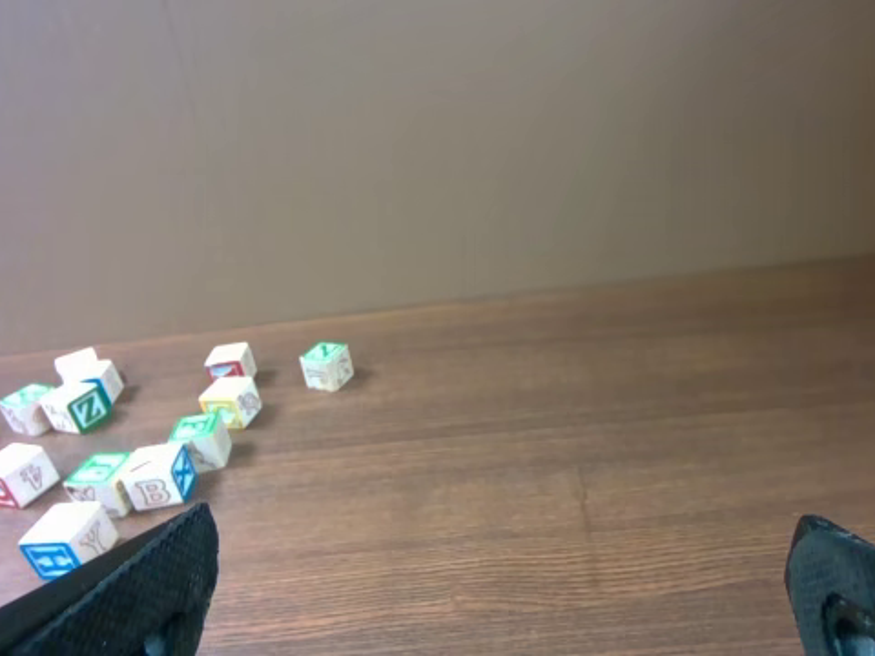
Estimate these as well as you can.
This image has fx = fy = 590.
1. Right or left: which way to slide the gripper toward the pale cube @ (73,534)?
Left.
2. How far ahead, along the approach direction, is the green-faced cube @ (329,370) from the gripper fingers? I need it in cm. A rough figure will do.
35 centimeters.
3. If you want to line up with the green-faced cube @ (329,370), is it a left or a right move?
It's left for the green-faced cube @ (329,370).
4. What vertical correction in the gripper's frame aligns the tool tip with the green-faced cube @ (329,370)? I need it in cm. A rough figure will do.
Go 16 centimeters down.
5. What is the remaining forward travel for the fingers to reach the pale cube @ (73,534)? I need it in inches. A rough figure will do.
The pale cube @ (73,534): 7 inches.
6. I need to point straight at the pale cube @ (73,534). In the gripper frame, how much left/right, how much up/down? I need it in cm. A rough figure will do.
Move the gripper 24 centimeters left and 17 centimeters down.
